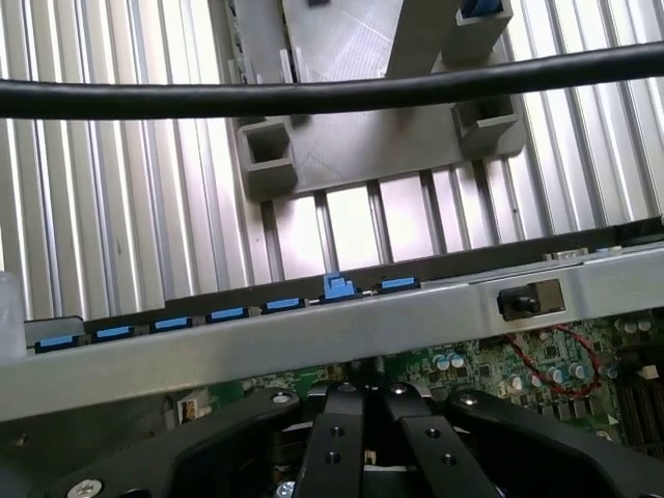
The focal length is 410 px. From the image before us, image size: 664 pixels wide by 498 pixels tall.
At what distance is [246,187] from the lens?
0.29m

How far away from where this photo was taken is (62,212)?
0.965 ft

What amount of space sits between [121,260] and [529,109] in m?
0.32

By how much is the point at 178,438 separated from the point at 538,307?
9.6cm

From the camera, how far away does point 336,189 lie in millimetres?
297

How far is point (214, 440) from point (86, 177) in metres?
0.28

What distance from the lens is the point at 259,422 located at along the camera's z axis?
9.8 centimetres

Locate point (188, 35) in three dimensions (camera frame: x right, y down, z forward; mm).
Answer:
(-109, -166, 307)

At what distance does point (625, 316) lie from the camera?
0.876 ft

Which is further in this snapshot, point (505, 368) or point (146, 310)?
point (146, 310)

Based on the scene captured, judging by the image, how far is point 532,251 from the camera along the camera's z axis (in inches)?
10.77

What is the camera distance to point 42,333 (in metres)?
0.24

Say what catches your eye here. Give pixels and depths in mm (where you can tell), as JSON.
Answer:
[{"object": "metal case wall", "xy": [310, 338], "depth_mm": 118}, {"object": "black cable", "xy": [310, 93]}]

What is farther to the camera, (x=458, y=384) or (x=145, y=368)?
(x=458, y=384)

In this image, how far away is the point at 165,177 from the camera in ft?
0.97

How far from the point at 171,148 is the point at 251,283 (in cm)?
11.6

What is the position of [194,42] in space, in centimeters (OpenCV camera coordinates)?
(-10.4, -16.0, 30.7)

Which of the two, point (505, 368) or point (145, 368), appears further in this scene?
point (505, 368)
